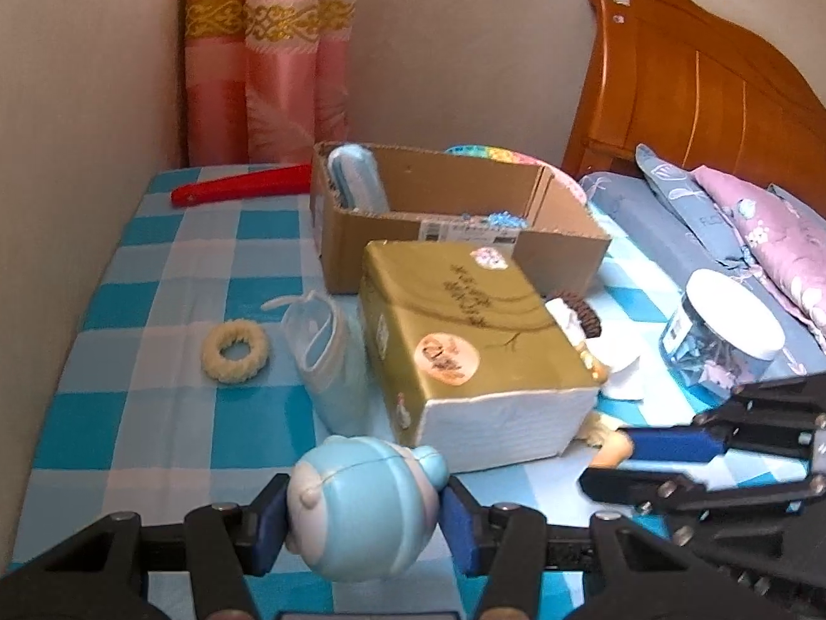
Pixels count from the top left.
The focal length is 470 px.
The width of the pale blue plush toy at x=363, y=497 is 0.04 m.
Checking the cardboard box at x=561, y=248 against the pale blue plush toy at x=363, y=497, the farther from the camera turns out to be the cardboard box.
